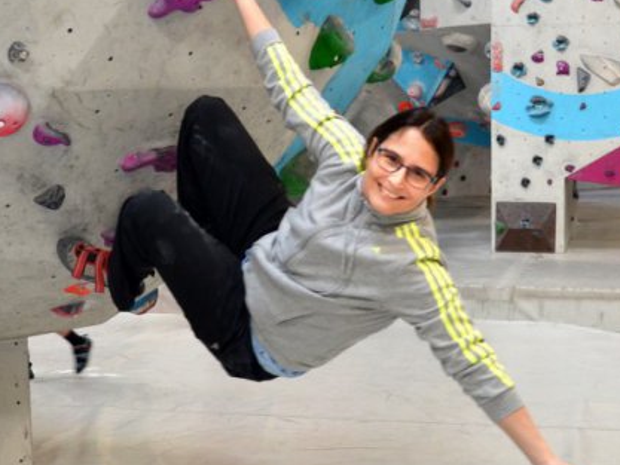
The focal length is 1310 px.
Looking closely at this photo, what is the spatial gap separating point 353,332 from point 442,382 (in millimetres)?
2824

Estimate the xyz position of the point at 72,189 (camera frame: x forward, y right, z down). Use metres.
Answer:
(3.05, -0.56, -0.10)

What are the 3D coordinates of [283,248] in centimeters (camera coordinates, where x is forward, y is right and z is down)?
(297, -6, 4)

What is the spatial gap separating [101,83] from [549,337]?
13.9ft

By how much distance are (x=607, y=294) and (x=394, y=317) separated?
5.35 meters

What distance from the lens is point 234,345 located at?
3132mm

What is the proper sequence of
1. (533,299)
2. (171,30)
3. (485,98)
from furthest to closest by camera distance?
(485,98), (533,299), (171,30)

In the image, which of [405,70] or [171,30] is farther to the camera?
[405,70]

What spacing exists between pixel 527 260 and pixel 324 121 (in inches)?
266

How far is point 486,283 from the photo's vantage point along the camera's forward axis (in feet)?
27.5

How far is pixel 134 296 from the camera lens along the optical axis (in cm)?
324

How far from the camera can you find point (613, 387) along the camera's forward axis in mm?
5694

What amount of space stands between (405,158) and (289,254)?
0.37 meters

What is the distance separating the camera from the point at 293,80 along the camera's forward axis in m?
2.96

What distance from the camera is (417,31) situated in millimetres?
10263

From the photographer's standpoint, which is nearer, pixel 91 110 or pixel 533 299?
pixel 91 110

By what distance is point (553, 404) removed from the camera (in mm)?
5420

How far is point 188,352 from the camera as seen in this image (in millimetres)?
6482

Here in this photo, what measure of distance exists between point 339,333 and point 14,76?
94 centimetres

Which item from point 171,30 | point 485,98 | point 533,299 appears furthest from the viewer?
point 485,98

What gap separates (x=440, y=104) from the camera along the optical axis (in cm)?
1169

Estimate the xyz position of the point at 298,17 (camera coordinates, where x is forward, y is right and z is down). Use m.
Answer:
(3.12, -0.03, -0.51)
